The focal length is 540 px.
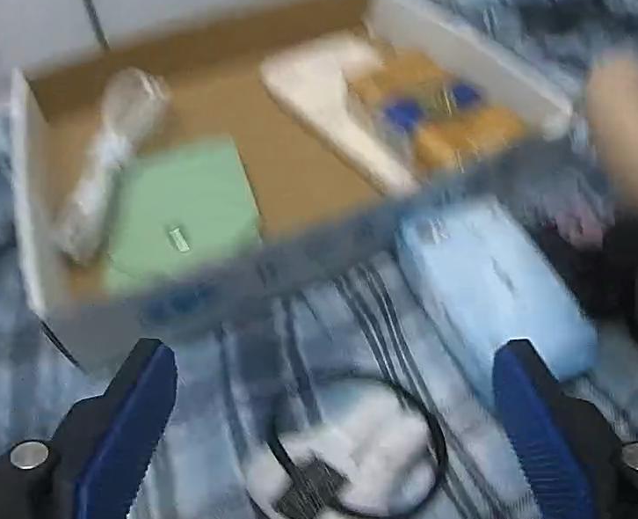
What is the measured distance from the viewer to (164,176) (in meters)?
0.25

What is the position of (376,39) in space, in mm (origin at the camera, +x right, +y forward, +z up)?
(39, 347, 150)

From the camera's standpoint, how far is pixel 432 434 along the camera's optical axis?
0.564 feet

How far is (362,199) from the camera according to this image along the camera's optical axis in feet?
0.81

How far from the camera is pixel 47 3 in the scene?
1.07 metres

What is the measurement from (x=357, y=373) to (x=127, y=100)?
0.611 feet

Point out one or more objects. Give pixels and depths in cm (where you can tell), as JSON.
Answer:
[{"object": "box", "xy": [31, 173], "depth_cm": 21.8}, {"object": "light blue soft pack", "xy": [488, 283], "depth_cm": 18.1}, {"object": "black ring", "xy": [347, 477]}]

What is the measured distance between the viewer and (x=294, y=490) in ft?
0.46

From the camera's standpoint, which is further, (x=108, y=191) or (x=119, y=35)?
(x=119, y=35)

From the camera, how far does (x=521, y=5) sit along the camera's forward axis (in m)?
0.34

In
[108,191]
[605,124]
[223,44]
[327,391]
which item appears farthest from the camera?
[223,44]

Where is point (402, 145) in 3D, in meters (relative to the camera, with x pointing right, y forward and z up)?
(0.038, 0.240, 0.051)

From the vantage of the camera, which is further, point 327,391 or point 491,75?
point 491,75

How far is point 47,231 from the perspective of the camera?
0.21 metres

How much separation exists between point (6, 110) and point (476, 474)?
0.35m

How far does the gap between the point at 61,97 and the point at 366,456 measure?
0.26m

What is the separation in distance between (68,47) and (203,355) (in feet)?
4.15

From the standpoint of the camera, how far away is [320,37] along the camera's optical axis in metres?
0.34
